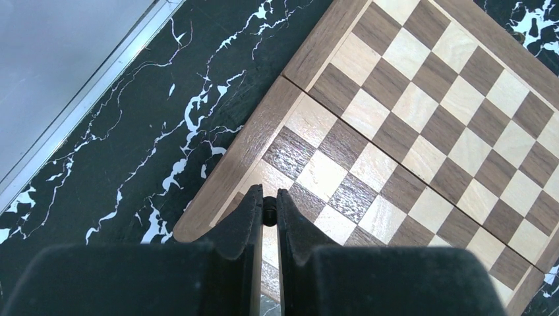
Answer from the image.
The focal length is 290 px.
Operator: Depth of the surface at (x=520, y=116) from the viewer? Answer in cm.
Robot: 23.9cm
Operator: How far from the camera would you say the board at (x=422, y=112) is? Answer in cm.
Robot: 22.6cm
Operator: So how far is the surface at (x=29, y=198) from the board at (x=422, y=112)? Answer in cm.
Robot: 31.3cm
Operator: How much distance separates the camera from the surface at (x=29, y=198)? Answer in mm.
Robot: 216mm
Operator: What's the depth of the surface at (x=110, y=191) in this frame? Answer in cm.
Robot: 22.3cm
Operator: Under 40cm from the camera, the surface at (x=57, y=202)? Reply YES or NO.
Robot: YES
